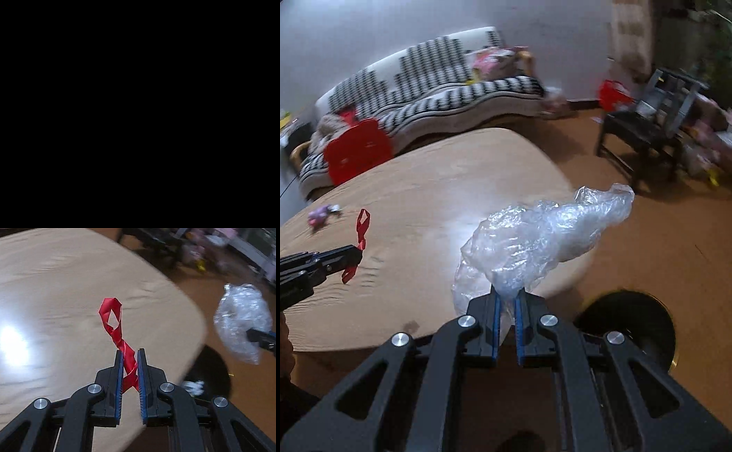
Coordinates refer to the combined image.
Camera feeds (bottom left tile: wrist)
I'd like to know the distance between the bag seen at x=242, y=321 and point x=99, y=241. Use centimetres.
approx 39.3cm
Which is the far one, point x=106, y=229 or point x=51, y=387?
Point x=106, y=229, by depth.
Estimate depth: the tan table seen at x=14, y=287. Use centimetres.
Maybe 23.1cm.
Estimate the distance from the camera to the bag seen at x=242, y=321. Use centimetres.
Its depth is about 17.7cm.
